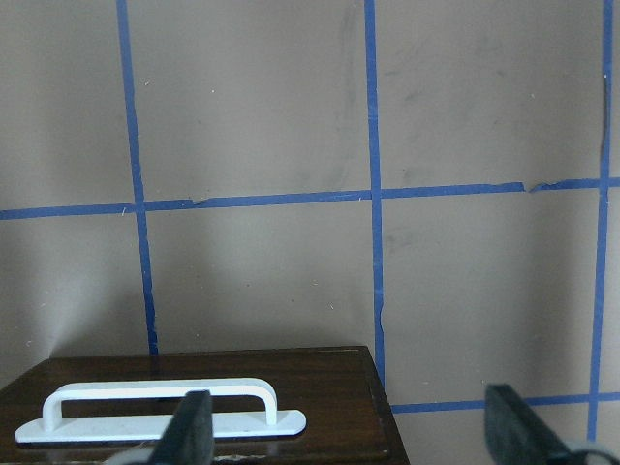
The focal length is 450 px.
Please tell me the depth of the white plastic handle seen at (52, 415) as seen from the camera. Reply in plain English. The estimated depth of the white plastic handle seen at (52, 415) from the camera is 312 millimeters.
